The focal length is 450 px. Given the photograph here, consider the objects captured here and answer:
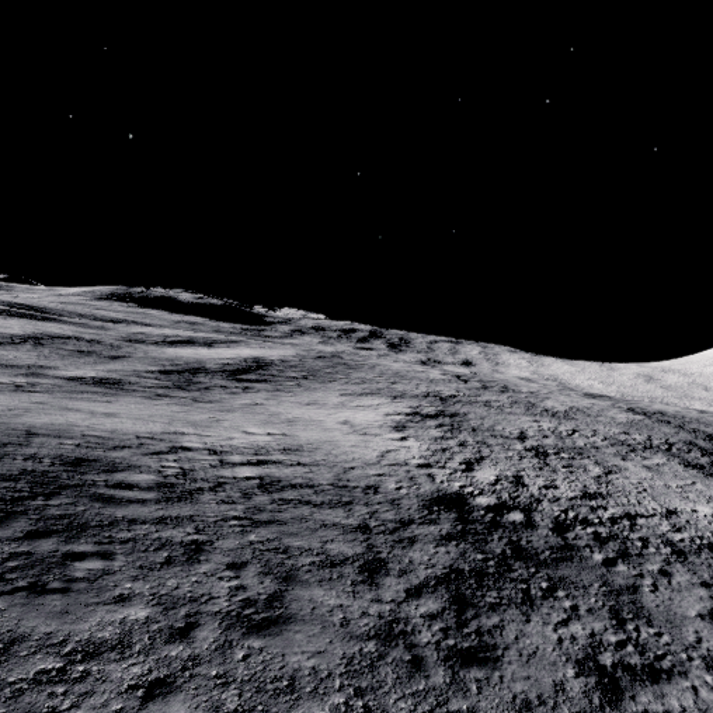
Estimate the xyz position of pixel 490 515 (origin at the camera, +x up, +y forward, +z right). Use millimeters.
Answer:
(-5824, 16685, 4830)

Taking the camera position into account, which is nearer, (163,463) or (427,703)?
(427,703)

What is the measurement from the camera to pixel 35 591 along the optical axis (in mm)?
7434

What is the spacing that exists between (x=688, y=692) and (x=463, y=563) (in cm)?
501

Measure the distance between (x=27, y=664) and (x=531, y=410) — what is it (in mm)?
43707

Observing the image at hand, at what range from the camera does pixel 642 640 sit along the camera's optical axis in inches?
426

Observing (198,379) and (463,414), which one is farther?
(463,414)

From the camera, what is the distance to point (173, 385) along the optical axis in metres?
31.1

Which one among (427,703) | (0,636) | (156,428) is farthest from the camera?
(156,428)

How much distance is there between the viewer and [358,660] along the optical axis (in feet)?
26.1

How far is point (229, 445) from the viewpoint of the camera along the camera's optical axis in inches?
734

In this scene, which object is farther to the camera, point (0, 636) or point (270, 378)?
point (270, 378)

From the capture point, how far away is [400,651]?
27.9 feet

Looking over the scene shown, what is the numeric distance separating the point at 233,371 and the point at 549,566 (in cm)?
3259

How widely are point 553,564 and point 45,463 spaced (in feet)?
49.7

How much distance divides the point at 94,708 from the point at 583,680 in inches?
339

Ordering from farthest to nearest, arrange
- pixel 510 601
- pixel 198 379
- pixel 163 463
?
pixel 198 379 > pixel 163 463 > pixel 510 601

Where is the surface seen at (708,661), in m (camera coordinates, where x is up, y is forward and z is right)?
(-6.80, 10.46, 7.77)

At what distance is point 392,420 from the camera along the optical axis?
32152 millimetres

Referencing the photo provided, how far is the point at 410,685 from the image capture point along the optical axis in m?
7.73

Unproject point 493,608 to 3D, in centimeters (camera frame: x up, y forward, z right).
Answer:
(-595, 1083, 319)

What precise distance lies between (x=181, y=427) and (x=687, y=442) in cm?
4196

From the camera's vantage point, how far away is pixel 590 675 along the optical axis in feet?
30.2
